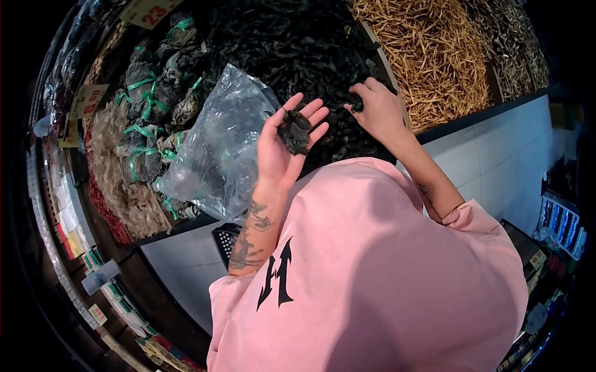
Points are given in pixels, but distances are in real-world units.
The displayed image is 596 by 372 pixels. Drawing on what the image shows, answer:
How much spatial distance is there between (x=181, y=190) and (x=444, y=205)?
1.985 ft

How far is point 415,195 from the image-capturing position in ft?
1.26

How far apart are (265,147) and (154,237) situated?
71.6cm

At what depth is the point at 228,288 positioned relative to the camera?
0.28 m

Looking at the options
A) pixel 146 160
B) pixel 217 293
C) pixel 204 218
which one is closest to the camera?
pixel 217 293

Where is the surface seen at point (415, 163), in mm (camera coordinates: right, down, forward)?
(197, -34, 291)

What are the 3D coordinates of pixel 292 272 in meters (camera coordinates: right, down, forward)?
(-0.011, 0.101, 0.197)

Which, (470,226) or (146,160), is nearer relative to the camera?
(470,226)

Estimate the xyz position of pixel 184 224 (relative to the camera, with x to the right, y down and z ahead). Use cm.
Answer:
(-42.3, 15.0, 56.9)

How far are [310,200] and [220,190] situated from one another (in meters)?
0.26

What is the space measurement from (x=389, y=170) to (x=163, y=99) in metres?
0.55

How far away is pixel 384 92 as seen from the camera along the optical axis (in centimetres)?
27.5

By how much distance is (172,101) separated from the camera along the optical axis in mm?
330

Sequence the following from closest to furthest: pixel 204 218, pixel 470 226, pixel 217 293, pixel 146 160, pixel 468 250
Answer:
pixel 468 250, pixel 470 226, pixel 217 293, pixel 146 160, pixel 204 218

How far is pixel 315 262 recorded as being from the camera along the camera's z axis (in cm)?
20.5

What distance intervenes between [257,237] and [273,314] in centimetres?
16.5

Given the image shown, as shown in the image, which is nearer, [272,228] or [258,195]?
[258,195]

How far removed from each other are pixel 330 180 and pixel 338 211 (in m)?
0.08

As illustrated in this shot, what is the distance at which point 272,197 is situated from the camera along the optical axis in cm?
28.7

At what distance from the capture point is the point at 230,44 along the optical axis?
32.8 cm

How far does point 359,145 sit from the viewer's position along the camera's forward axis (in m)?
0.44

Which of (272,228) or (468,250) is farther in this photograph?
(272,228)

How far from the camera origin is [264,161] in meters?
0.26
